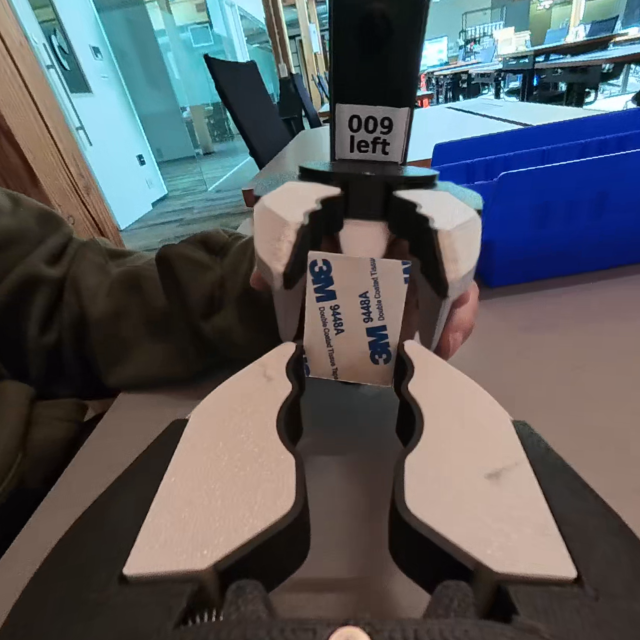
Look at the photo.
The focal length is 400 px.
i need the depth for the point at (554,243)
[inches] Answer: 13.9 inches
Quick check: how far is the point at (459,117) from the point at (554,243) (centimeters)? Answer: 99.9 centimeters
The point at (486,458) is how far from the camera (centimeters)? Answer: 7.7 centimeters
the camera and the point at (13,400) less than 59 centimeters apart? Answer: yes
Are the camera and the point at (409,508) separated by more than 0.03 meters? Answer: yes
